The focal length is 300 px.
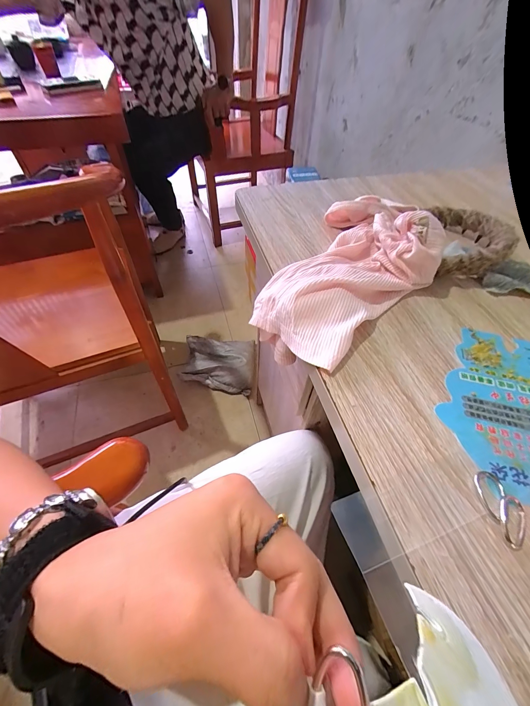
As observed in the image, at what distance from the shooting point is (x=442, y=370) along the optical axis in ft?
0.931

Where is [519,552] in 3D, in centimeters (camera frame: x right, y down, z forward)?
(17.0, 13.3, 19.8)

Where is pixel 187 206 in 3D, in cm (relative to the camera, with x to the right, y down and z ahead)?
(-62.4, -118.3, 239.1)

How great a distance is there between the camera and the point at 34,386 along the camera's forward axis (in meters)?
0.599

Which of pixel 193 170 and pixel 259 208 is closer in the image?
pixel 259 208

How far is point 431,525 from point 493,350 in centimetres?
19.4

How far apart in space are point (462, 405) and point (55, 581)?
0.978ft

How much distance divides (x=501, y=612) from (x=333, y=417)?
0.152 metres

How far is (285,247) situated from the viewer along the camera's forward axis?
0.402 metres

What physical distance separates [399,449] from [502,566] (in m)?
0.089

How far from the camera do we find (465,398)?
10.45 inches

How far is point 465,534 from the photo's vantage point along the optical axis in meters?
0.202

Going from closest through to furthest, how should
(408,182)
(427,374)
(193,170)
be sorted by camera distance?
1. (427,374)
2. (408,182)
3. (193,170)

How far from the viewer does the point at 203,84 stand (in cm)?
163.5

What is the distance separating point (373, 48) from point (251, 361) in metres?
1.115

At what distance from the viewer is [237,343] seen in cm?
118.4

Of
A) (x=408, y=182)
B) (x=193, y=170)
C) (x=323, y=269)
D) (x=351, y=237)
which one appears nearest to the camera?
(x=323, y=269)

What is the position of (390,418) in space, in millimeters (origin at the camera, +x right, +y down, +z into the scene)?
(106, 56, 252)

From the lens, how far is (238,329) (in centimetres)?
139.1

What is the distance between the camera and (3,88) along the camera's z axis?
86.0cm

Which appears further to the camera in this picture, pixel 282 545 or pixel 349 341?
pixel 349 341

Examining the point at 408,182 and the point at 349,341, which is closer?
the point at 349,341

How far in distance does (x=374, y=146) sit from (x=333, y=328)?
3.597 feet
